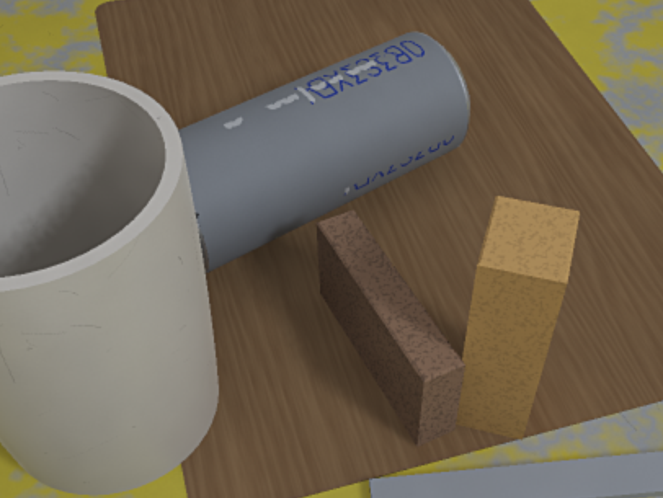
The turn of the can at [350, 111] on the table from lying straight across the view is 35 degrees.
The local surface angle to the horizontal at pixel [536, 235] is 0 degrees.
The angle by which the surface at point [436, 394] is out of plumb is 0 degrees.
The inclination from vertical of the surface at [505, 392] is 0 degrees.
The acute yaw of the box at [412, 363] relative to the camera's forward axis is 24 degrees.
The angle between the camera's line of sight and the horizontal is 46 degrees.
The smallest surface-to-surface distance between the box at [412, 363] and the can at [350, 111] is 2.2 centimetres.
